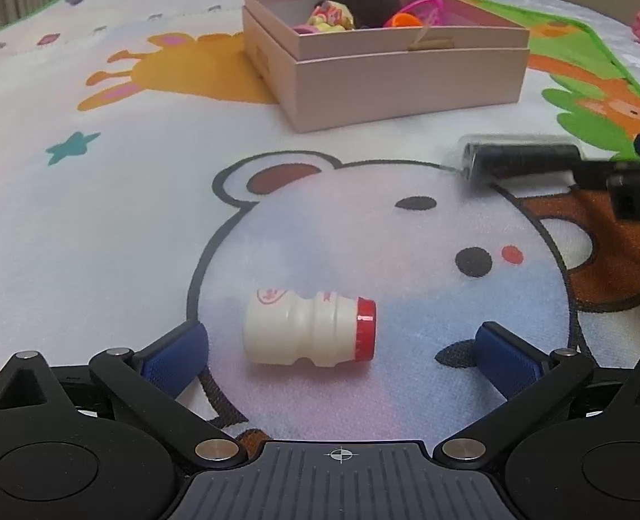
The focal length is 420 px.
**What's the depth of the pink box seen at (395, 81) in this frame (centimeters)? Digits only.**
26.2

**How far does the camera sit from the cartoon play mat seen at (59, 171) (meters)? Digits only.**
0.240

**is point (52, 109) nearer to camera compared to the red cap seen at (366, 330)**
no

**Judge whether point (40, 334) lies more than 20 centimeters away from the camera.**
no

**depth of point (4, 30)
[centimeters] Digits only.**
53.7

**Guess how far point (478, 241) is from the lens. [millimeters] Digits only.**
191

